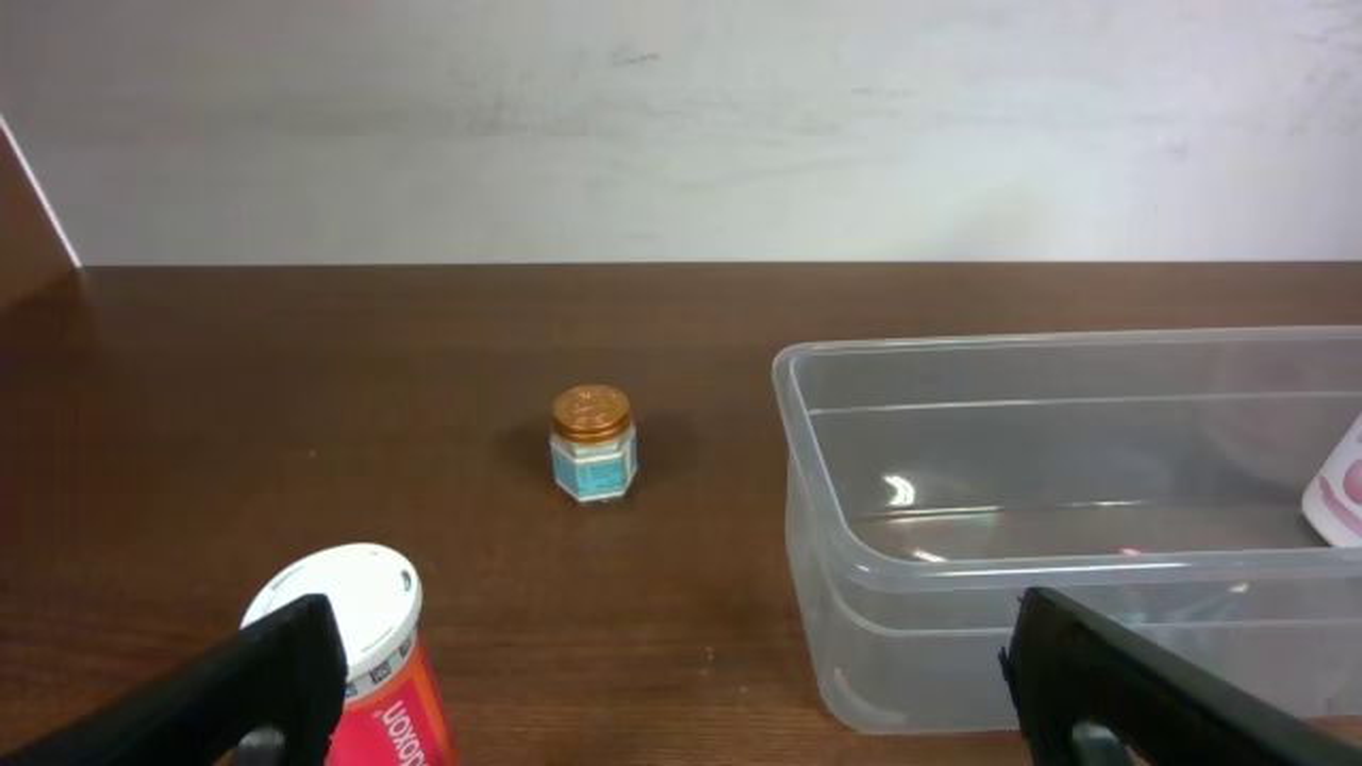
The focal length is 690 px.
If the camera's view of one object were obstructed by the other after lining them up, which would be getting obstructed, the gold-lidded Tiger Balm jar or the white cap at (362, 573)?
The gold-lidded Tiger Balm jar.

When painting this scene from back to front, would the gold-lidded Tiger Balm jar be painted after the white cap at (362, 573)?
No.

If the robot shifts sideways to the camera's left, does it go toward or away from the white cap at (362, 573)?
Toward.

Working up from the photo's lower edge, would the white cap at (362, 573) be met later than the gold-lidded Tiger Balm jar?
No.

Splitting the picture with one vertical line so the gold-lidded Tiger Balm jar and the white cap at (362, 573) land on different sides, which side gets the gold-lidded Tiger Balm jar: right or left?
Right.

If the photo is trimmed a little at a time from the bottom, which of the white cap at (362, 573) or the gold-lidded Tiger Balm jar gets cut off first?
The white cap.

